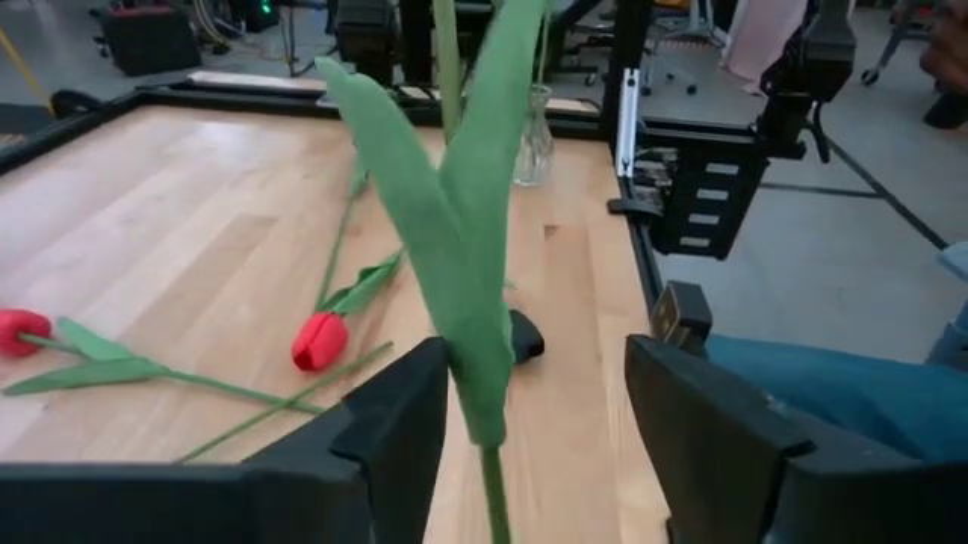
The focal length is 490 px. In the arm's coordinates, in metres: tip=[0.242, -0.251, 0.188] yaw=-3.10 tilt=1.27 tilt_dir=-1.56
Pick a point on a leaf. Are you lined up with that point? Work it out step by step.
Leaf: at (483, 396)
Where the gripper would land if lowered vertically: below the image
Error right in the image ≈ -0.010 m
Error up in the image ≈ -0.001 m
Image right, in the arm's axes = (cos(yaw), sin(yaw)) = (cos(-3.10), sin(-3.10)) = (-0.999, -0.042)
Image up, in the arm's axes = (-sin(yaw), cos(yaw)) = (0.042, -0.999)
Move = error right × image right + error up × image up = -0.010 × (-0.999, -0.042) + (-0.001) × (0.042, -0.999) = (0.010, 0.001) m
Target = tip + move = (0.242, -0.251) + (0.010, 0.001) = (0.252, -0.250) m
Length of the move = √(0.010² + 0.001²) = 0.010 m
Lined up (within 0.02 m)? 0.010 < 0.02, so yes
